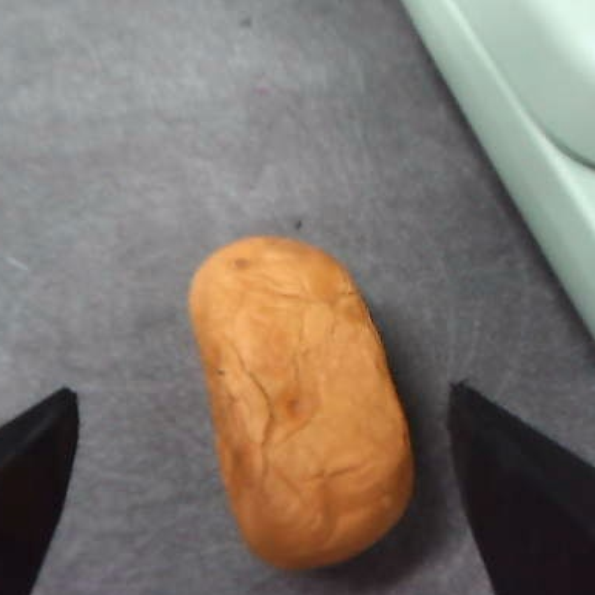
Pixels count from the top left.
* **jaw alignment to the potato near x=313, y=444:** 0.01 m to the right and 0.03 m down
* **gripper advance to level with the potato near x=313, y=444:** 0.03 m
